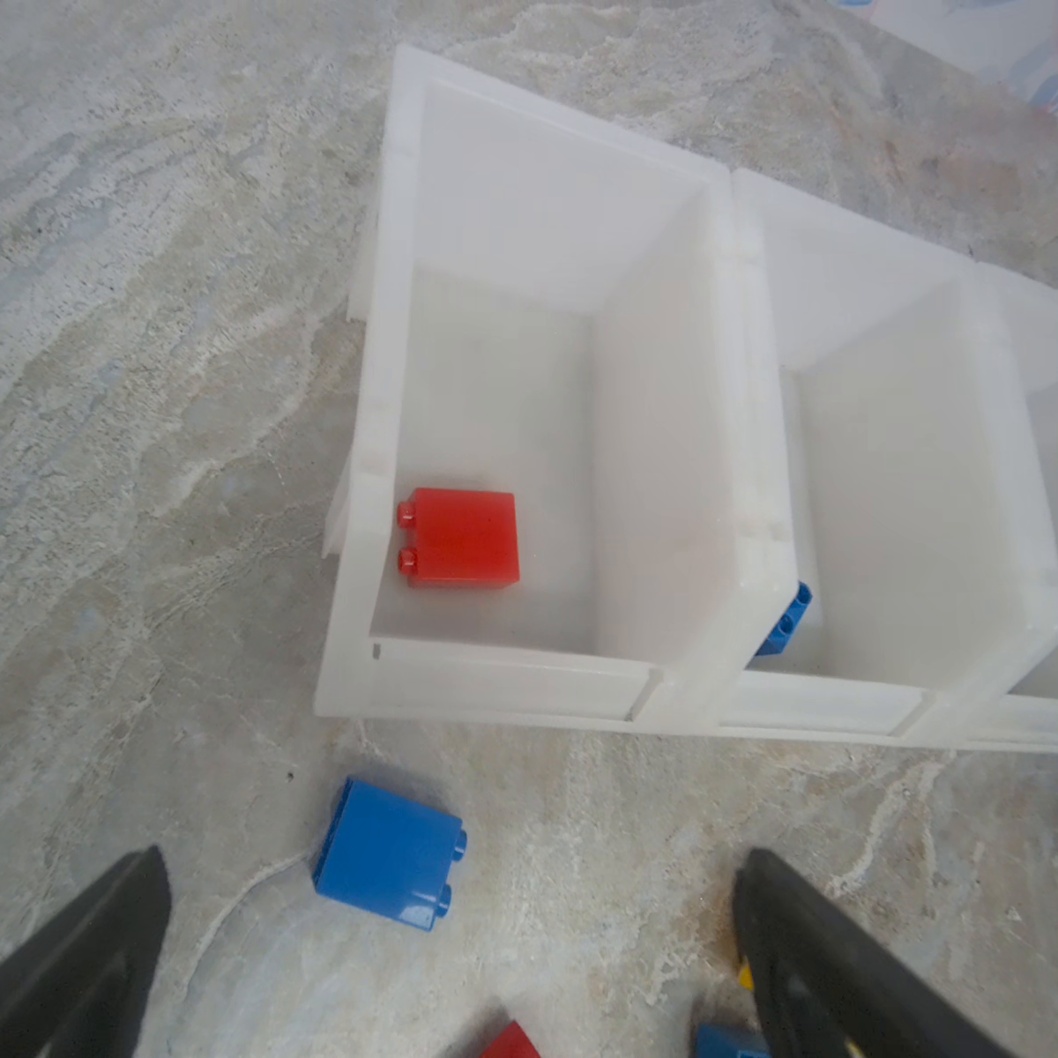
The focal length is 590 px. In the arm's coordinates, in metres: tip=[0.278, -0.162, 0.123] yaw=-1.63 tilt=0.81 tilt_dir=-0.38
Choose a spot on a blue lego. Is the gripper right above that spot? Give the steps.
Blue lego: at (395, 846)
Spot straight below the gripper: (356, 800)
Gap right in the image ≈ 0.013 m
Gap up in the image ≈ -0.013 m
Image right, in the arm's axes = (cos(yaw), sin(yaw)) = (cos(-1.63), sin(-1.63)) = (-0.059, -0.998)
Image up, in the arm's axes = (-sin(yaw), cos(yaw)) = (0.998, -0.059)
Move = gap right * image right + gap up * image up = 0.013 * (-0.059, -0.998) + (-0.013) * (0.998, -0.059) = (-0.014, -0.012) m
Target = tip + move = (0.278, -0.162) + (-0.014, -0.012) = (0.264, -0.174) m
Distance to move = sqrt((-0.014)^2 + (-0.012)^2) = 0.018 m
Lined up (within 0.02 m)? 0.018 < 0.02, so yes
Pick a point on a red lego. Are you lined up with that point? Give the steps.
Red lego: at (459, 526)
Spot straight below the gripper: (356, 800)
Gap right in the image ≈ 0.032 m
Gap up in the image ≈ 0.083 m
Image right, in the arm's axes = (cos(yaw), sin(yaw)) = (cos(-1.63), sin(-1.63)) = (-0.059, -0.998)
Image up, in the arm's axes = (-sin(yaw), cos(yaw)) = (0.998, -0.059)
Move = gap right * image right + gap up * image up = 0.032 * (-0.059, -0.998) + 0.083 * (0.998, -0.059) = (0.081, -0.037) m
Target = tip + move = (0.278, -0.162) + (0.081, -0.037) = (0.359, -0.199) m
Distance to move = sqrt(0.081^2 + (-0.037)^2) = 0.089 m
Lined up (within 0.02 m)? 0.089 >= 0.02, so no
